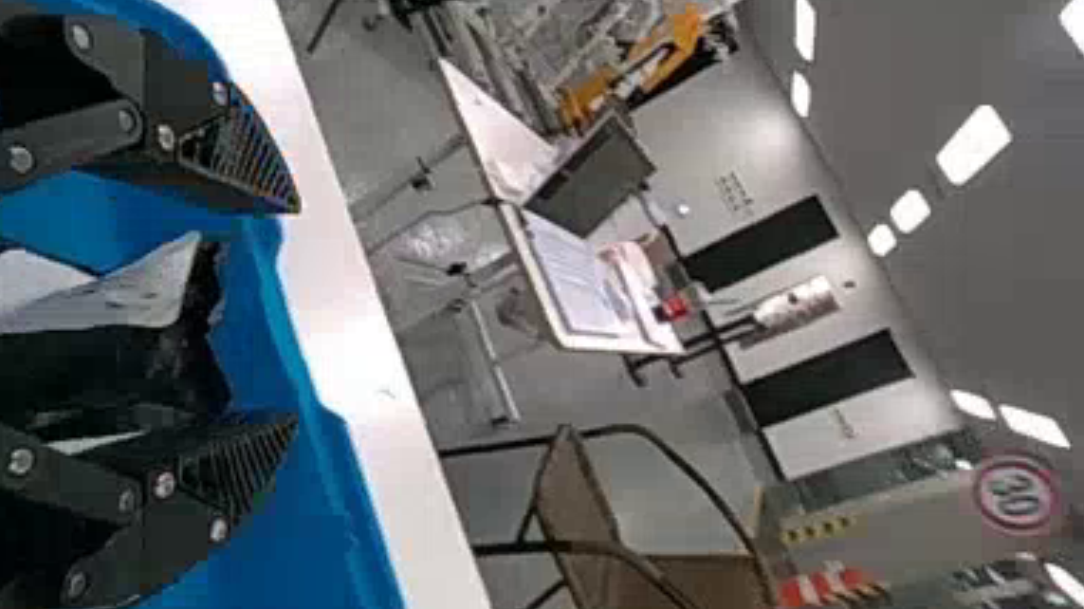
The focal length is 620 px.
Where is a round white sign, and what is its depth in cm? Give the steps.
Location: (1017, 499)
Opposite edges: (1017, 456), (1017, 533)
Apparent span = 533 - 456 = 77 px
Physical span ≈ 46.3 cm
Depth = focal length * physical span / apparent span = 620 * 46.3 / 77 = 372.8 cm
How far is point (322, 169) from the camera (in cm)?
49.4
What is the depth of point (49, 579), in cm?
10.3
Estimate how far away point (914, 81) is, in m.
4.638
